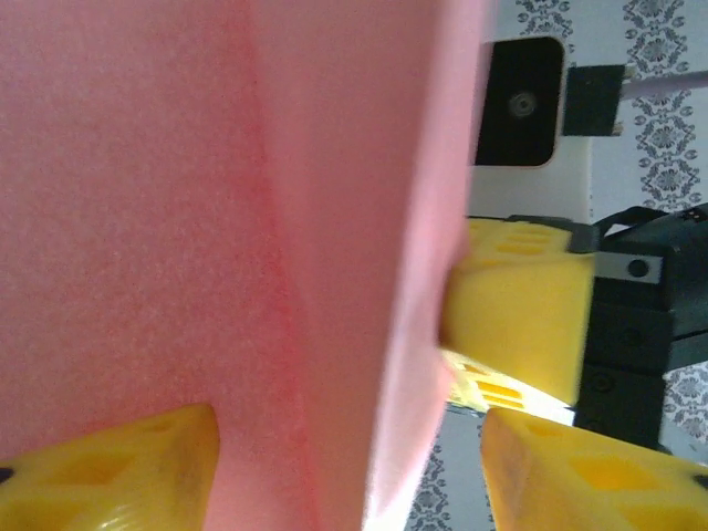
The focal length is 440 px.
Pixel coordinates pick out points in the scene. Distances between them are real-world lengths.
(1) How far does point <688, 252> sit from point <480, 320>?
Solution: 15 cm
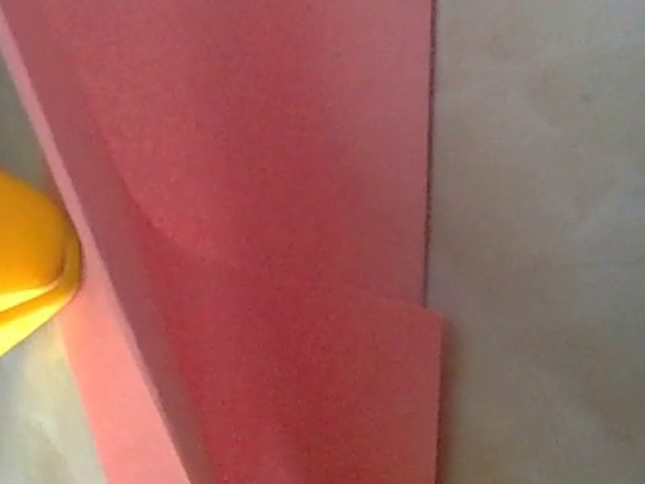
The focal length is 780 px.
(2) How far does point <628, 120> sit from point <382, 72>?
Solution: 3 cm
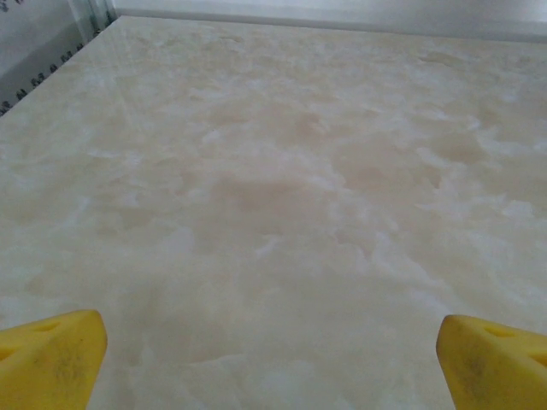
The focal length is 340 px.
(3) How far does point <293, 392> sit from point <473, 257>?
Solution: 12 cm
